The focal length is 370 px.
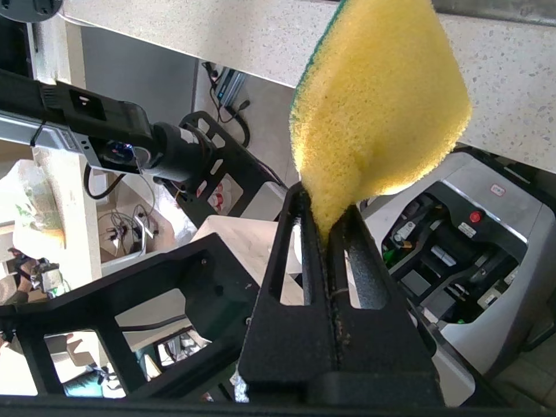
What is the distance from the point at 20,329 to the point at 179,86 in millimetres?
1854

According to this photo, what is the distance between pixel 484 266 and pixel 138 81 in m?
1.596

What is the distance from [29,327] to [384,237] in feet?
3.370

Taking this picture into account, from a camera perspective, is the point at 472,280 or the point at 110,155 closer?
the point at 110,155

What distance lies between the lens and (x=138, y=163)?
0.534m

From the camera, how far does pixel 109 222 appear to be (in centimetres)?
323.4

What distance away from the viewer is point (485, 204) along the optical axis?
2.909ft

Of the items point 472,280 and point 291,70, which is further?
point 472,280

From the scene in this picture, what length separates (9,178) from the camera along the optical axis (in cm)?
145.8

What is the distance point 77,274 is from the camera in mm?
1434

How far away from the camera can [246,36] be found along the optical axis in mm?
498

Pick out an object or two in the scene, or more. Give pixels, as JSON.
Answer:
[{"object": "sponge", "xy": [374, 110]}]

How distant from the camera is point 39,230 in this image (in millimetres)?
1400

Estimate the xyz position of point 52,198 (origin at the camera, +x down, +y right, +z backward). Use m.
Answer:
(-0.040, -0.870, -1.446)

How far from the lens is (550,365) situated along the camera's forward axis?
105.8cm

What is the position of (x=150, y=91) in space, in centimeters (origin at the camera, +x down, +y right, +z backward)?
(-56.1, -61.2, -179.2)

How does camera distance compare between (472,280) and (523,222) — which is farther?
(472,280)

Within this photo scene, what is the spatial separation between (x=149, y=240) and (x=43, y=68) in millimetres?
1866
